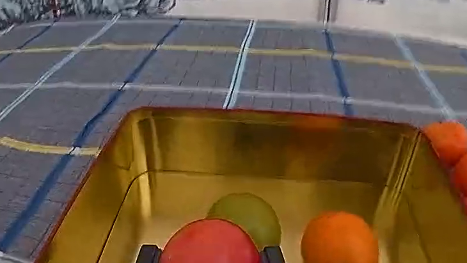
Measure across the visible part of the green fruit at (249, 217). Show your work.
Physical size ~ 3.4 cm
Edge pixels: (220, 198), (281, 238)
Size in pixels = sqrt((281 - 220)**2 + (238 - 198)**2) = 73 px
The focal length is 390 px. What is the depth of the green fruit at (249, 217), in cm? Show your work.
Depth = focal length * physical size / size in pixels = 390 * 3.4 / 73 = 18.2 cm
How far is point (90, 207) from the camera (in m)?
0.17
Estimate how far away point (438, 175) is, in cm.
18.1
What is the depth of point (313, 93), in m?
0.34
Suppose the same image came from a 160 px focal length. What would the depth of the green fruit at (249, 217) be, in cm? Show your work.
Depth = focal length * physical size / size in pixels = 160 * 3.4 / 73 = 7.5 cm
